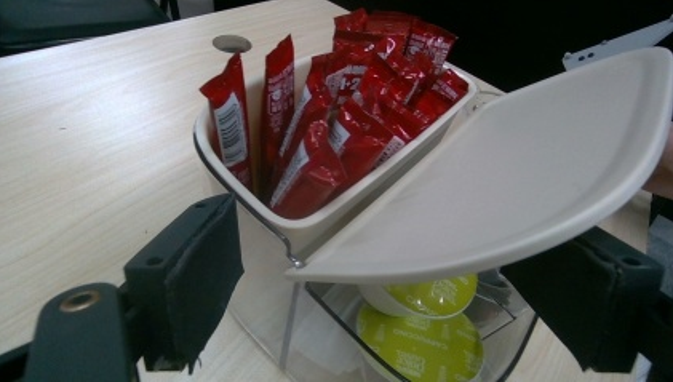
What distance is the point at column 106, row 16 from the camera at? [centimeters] The camera is 86 cm from the point at column 106, row 16.
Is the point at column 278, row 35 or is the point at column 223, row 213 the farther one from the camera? I think the point at column 278, row 35.
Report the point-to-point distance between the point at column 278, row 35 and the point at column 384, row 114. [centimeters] roughly 39 cm
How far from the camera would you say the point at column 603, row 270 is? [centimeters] That's 6 cm.
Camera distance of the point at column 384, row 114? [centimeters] I'd say 16 cm.
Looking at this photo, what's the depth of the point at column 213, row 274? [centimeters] That's 8 cm.
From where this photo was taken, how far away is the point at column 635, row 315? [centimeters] Somewhere near 6 cm.
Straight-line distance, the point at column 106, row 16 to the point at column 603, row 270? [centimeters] They're about 112 cm apart.
